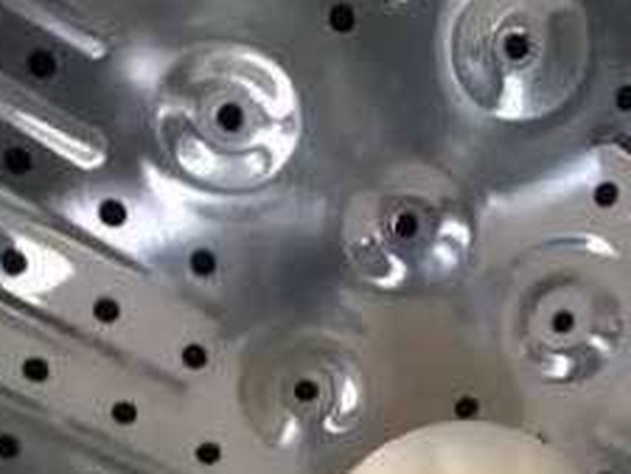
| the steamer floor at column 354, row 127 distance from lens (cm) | 23.3 |
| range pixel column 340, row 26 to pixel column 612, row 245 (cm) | 8.9 |
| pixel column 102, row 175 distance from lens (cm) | 23.4 |
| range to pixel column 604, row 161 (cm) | 23.6 |
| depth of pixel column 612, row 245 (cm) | 24.1 |
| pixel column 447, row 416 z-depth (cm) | 24.9 |
